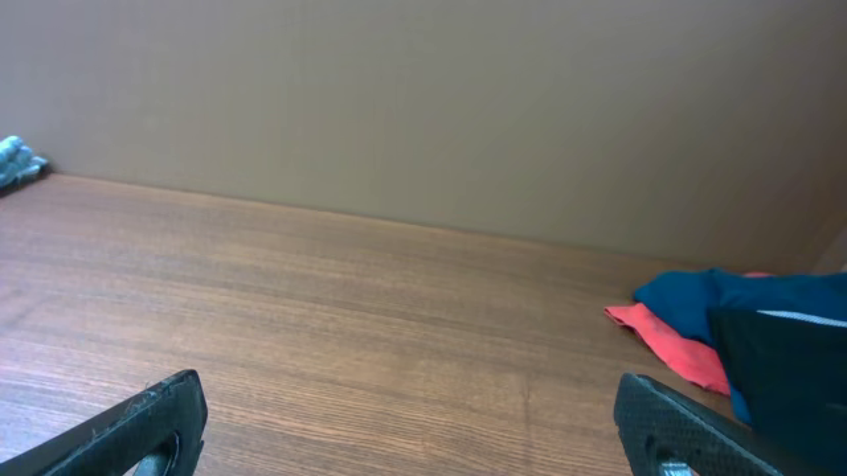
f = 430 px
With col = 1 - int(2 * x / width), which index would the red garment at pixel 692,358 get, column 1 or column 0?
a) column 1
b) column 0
b)
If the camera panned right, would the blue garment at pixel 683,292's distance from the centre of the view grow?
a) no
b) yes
a)
